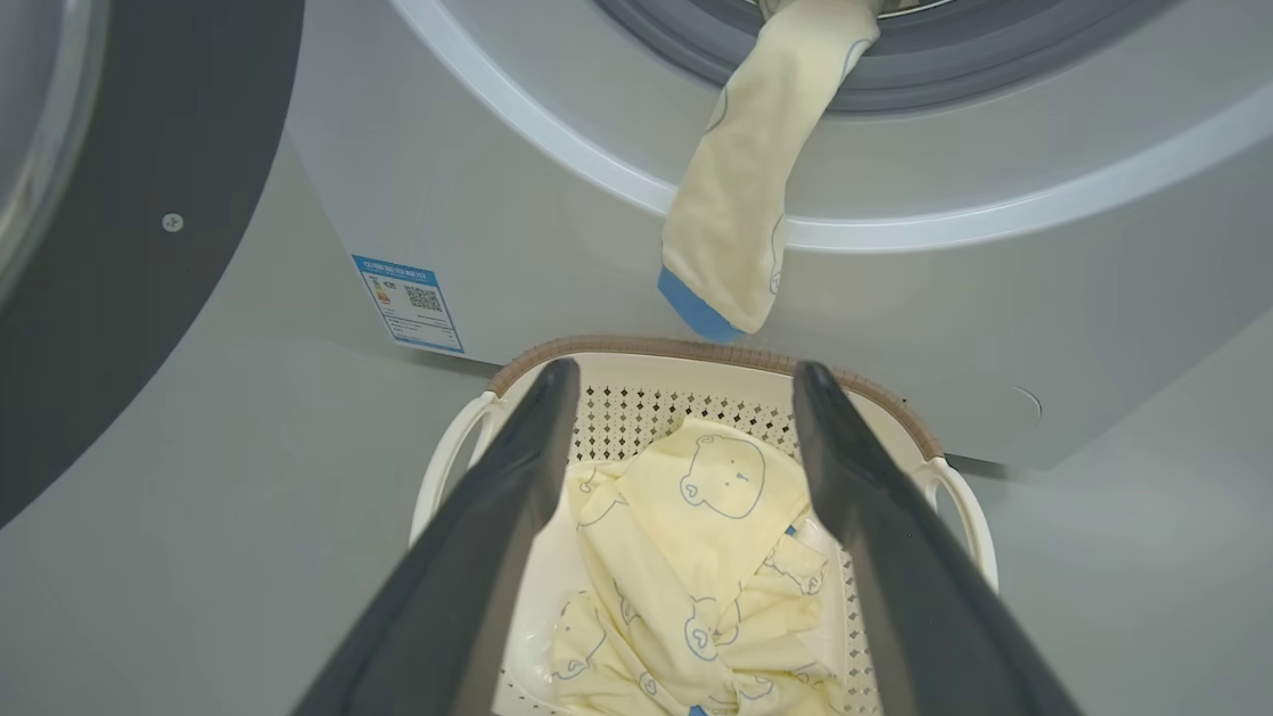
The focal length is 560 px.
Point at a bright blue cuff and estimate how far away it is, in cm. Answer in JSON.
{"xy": [688, 299], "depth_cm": 34.4}
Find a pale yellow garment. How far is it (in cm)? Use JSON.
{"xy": [678, 641], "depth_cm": 33.5}
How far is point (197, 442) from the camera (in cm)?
44.4
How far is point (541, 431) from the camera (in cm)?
8.7
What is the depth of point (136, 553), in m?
0.392
